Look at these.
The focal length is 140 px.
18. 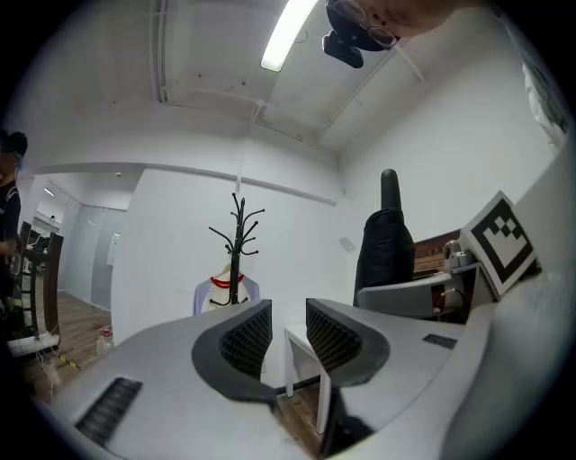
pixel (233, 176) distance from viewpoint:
4.5 feet.
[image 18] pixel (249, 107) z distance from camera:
5.4 feet.
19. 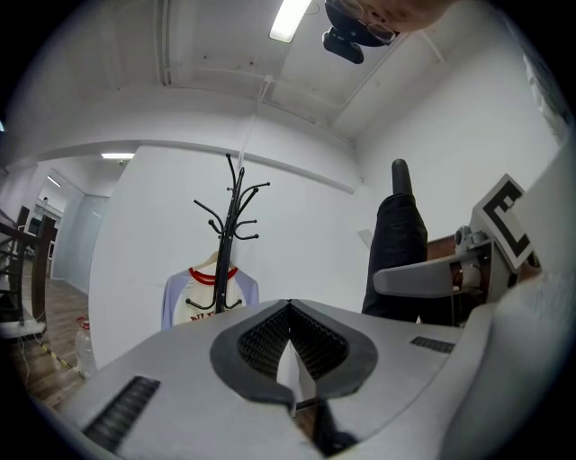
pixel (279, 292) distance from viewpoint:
3.0 feet.
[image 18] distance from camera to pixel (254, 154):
5.0 feet.
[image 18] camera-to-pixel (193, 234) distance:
3.5 feet.
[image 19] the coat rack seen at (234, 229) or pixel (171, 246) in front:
The coat rack seen at (234, 229).
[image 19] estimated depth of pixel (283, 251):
3.4 feet.
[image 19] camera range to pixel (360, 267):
4.2 feet.
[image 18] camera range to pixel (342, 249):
5.5 feet.
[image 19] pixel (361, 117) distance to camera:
4.9 feet.
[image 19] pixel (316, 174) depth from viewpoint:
4.4 feet.
